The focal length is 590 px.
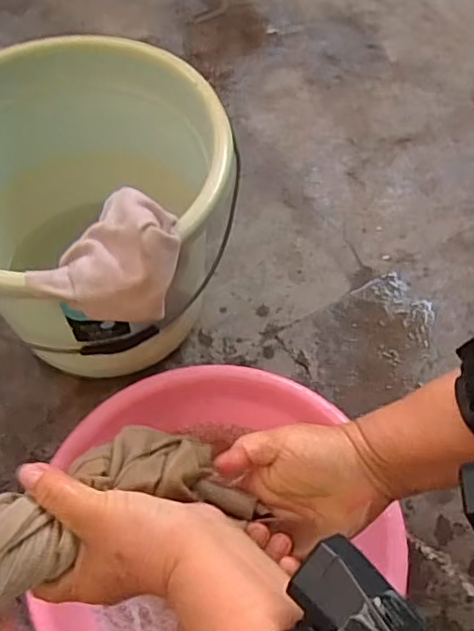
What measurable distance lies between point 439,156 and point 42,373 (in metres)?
0.69

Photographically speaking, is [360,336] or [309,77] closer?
[360,336]

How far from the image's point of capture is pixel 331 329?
0.76 metres

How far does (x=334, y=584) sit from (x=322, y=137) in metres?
0.85

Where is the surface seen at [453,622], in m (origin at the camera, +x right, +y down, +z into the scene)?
(0.224, 0.319, 0.591)

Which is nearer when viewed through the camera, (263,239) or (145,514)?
(145,514)

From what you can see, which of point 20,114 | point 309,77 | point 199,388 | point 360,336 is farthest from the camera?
point 309,77

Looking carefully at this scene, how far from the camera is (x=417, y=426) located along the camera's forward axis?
0.34m

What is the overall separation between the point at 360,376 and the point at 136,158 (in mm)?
395

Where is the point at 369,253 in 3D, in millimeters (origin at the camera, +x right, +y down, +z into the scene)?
(188, -85, 854)

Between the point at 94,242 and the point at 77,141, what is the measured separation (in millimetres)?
306

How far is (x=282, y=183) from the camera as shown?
0.94m

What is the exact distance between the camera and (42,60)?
0.64 meters

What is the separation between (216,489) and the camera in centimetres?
39.7

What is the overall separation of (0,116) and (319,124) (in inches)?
20.61

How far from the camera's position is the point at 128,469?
0.35 m

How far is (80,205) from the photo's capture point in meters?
0.81

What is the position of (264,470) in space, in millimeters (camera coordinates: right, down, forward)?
(19, 106, 395)

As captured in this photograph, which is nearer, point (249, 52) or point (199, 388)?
point (199, 388)

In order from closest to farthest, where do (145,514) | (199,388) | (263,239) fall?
1. (145,514)
2. (199,388)
3. (263,239)

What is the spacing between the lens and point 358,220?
88.7cm

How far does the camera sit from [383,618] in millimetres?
229

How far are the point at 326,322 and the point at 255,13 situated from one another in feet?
2.27
